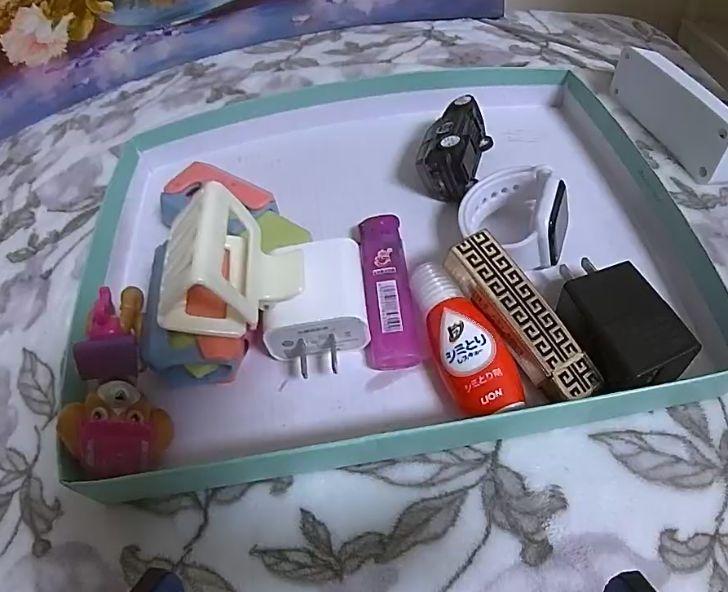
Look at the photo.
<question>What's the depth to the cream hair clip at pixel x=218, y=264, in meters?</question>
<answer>about 0.165 meters</answer>
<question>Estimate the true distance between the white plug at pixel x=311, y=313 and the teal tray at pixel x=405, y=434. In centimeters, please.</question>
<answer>about 6.2 centimeters</answer>
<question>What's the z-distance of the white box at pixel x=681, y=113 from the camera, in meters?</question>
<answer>about 0.271 meters</answer>
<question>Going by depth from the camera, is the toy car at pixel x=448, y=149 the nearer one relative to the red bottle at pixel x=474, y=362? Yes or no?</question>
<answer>no</answer>
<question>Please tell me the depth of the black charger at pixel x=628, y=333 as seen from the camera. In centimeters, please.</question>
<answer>about 17.3 centimeters</answer>
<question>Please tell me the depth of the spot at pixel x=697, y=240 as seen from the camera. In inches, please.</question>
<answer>about 8.0 inches</answer>
